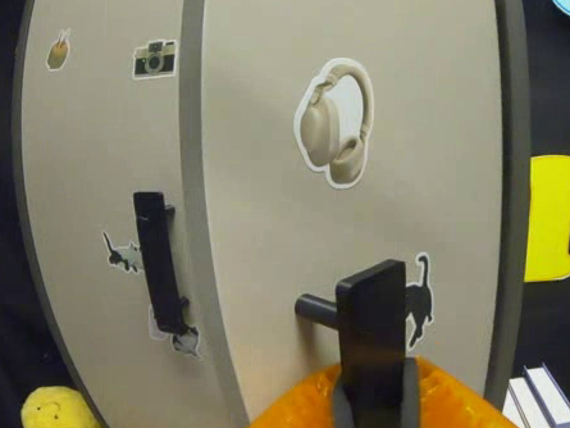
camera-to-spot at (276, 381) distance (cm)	13.3
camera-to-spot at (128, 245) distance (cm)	33.0
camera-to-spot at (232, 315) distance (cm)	12.3
